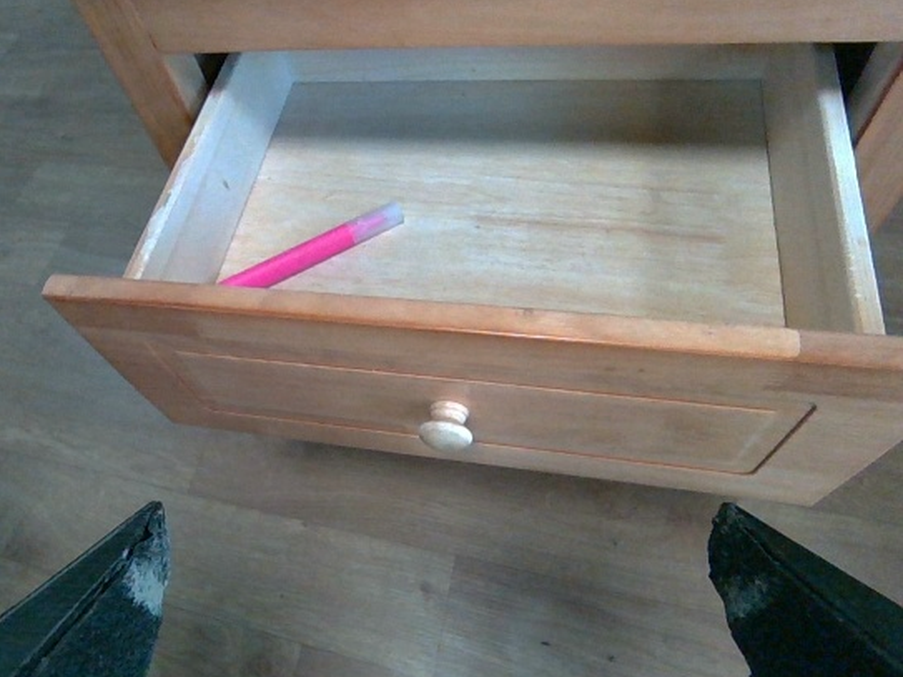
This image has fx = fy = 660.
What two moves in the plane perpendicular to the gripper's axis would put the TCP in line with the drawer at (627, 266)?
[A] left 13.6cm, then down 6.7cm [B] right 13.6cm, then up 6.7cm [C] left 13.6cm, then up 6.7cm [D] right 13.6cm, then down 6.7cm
D
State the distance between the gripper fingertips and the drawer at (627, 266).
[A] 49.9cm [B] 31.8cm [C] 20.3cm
B
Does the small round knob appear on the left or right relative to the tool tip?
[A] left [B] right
B
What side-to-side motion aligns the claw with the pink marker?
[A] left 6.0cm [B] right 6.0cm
A
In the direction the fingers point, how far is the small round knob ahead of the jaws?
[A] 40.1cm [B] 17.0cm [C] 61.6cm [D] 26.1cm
B
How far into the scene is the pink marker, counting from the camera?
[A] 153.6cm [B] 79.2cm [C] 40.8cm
C
